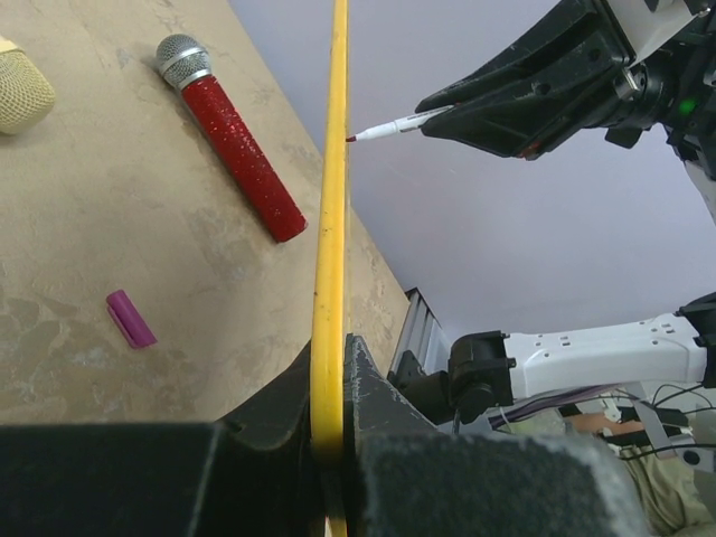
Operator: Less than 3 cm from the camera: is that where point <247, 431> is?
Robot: no
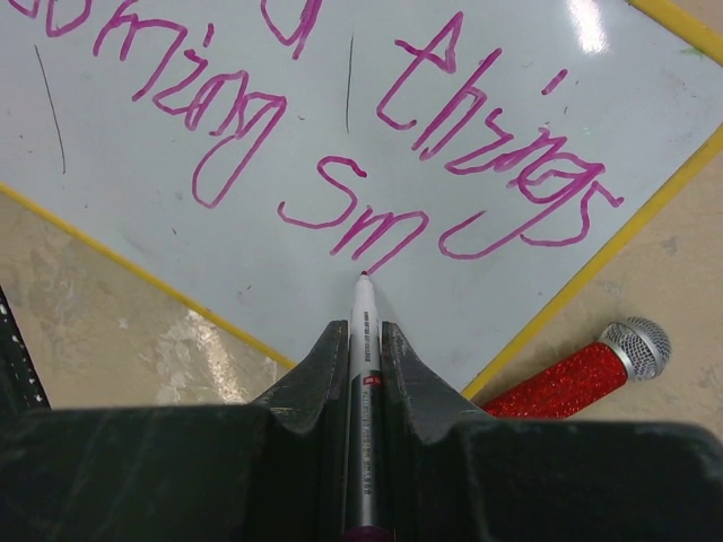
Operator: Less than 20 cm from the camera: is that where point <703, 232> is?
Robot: no
